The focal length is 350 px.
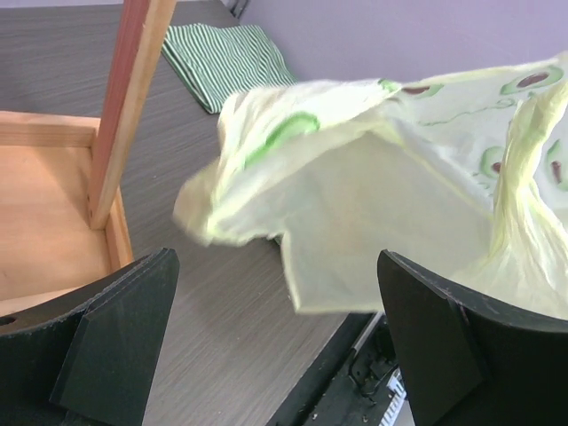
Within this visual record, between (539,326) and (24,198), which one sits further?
(24,198)

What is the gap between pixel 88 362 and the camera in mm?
81

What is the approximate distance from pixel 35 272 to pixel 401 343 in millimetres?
414

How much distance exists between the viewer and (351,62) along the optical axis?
73.9cm

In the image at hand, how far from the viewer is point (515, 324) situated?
68 millimetres

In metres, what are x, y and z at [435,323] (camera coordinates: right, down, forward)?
(0.042, 0.030, 0.096)

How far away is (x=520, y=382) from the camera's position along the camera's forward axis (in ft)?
0.207

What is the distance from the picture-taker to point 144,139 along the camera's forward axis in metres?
0.538

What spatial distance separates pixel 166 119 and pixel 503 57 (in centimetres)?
57.2

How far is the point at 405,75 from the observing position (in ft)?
2.242

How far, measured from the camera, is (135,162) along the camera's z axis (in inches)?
20.17

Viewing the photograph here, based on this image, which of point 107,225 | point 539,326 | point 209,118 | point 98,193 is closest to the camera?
point 539,326

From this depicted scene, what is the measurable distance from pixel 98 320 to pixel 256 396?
1.423 feet

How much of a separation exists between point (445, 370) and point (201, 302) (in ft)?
1.397

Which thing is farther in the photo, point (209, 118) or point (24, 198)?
point (209, 118)

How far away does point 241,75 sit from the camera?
0.710 meters

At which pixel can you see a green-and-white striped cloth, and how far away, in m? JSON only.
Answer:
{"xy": [226, 58], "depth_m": 0.708}

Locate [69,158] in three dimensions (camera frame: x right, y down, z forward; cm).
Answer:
(-28.7, -7.5, 46.0)
